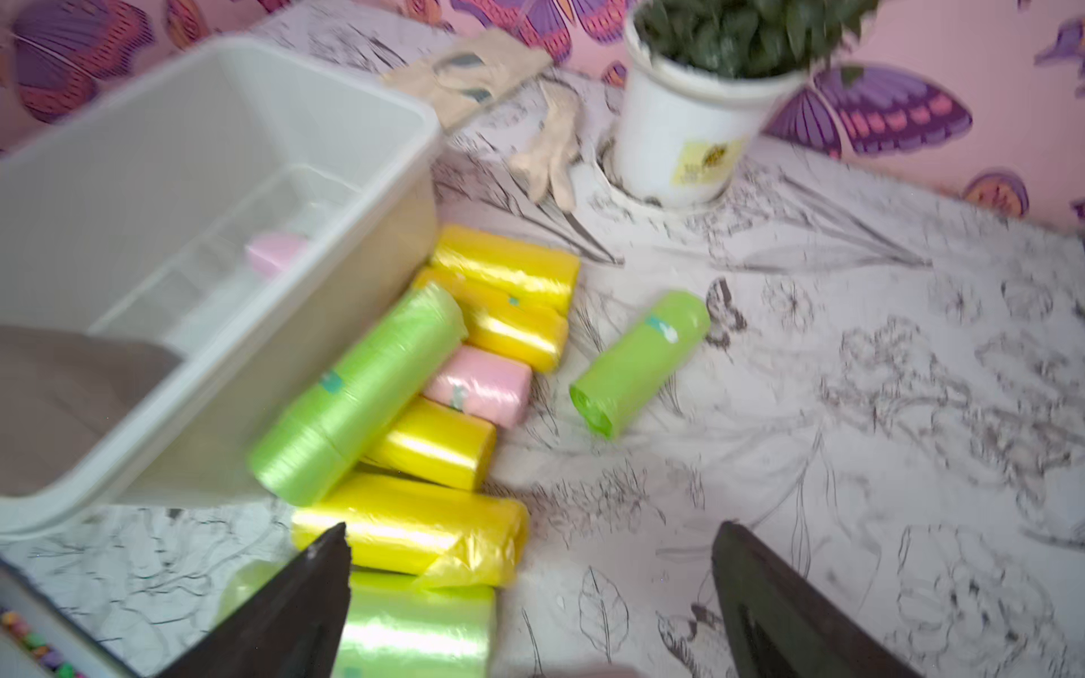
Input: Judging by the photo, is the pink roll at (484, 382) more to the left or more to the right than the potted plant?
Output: Left.
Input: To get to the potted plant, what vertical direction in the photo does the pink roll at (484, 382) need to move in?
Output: Up.
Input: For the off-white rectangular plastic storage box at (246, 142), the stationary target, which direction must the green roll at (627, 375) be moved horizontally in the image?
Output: Left.
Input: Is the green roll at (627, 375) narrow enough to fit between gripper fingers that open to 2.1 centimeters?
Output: No.
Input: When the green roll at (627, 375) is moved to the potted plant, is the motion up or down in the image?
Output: Up.
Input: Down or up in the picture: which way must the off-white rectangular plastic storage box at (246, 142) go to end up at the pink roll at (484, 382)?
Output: Down.
